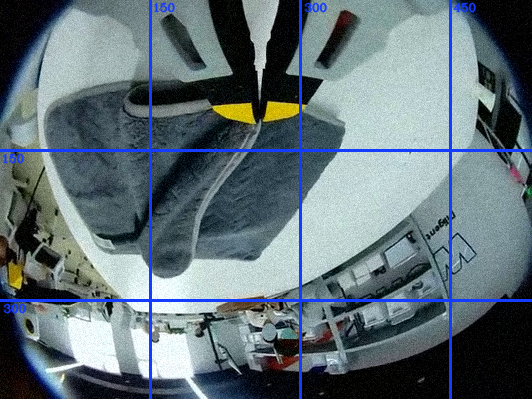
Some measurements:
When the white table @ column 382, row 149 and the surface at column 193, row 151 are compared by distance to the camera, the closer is the surface at column 193, row 151.
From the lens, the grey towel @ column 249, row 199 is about 23.6 cm away.
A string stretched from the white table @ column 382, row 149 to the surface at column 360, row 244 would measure 63.2 cm.
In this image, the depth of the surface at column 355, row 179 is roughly 29.1 cm.
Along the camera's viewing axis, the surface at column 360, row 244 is 73.2 cm out.
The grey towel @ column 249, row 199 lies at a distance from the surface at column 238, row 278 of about 44.2 cm.
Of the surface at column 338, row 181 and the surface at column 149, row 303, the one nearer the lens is the surface at column 338, row 181.
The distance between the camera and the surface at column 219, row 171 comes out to 13.7 cm.
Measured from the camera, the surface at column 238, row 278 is 57.4 cm away.
